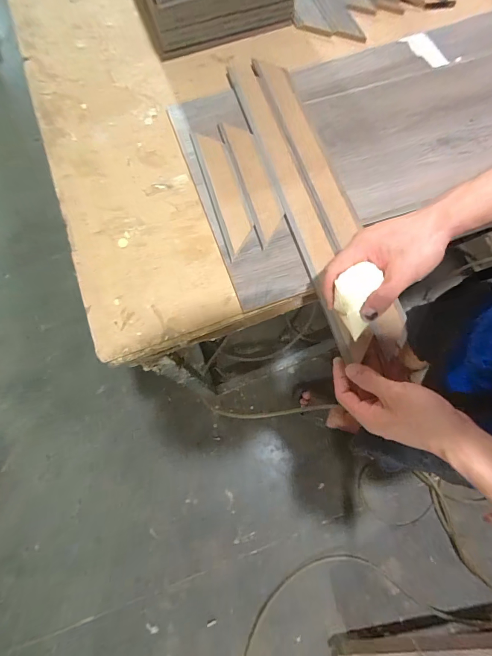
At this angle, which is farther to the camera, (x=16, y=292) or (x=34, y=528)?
(x=16, y=292)

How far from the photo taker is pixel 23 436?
3.916ft

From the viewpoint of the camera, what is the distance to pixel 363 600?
999 millimetres

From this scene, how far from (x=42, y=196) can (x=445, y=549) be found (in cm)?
216.7

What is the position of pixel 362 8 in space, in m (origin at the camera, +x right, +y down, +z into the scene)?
(0.205, -0.564, 0.586)

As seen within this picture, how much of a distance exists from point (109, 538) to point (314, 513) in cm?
68.3

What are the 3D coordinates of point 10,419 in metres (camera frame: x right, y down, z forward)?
(-0.861, 0.335, 1.214)

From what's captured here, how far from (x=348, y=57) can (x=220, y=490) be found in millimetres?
1184

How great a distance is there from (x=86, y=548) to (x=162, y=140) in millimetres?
1238

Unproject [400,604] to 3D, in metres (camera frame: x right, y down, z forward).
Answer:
(0.464, 0.831, 0.996)

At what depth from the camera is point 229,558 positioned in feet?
3.483

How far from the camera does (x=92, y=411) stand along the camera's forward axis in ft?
3.967

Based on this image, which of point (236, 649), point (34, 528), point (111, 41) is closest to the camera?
point (111, 41)

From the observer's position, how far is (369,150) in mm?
478

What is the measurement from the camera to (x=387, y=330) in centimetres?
39.9

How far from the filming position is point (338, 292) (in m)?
0.354

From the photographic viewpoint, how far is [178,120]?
51.2 centimetres

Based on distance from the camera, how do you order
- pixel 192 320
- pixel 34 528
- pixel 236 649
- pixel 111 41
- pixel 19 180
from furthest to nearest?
1. pixel 19 180
2. pixel 34 528
3. pixel 236 649
4. pixel 111 41
5. pixel 192 320

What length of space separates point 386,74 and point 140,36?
0.423 meters

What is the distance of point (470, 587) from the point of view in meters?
0.980

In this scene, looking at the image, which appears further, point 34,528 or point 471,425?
point 34,528

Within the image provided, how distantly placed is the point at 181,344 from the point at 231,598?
1.017 meters
